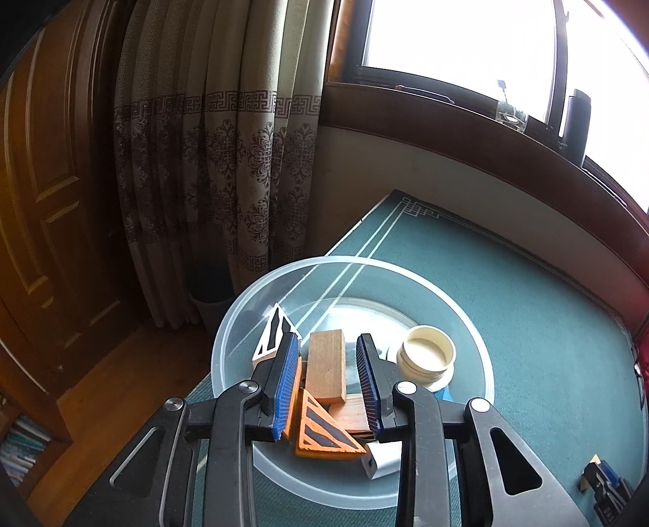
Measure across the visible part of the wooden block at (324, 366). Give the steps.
Physical size ≈ 2.7 cm
Edge pixels: (308, 367), (345, 366)
Size in pixels = √((345 - 308)² + (367 - 366)²) = 37 px
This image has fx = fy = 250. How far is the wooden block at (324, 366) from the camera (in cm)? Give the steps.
Depth = focal length · physical size / size in pixels = 250 · 2.7 / 37 = 18.2 cm
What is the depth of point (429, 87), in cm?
42.0
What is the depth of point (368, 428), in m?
0.136
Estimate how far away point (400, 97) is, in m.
0.400
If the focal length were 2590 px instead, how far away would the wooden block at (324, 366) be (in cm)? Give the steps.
Depth = focal length · physical size / size in pixels = 2590 · 2.7 / 37 = 189.0 cm
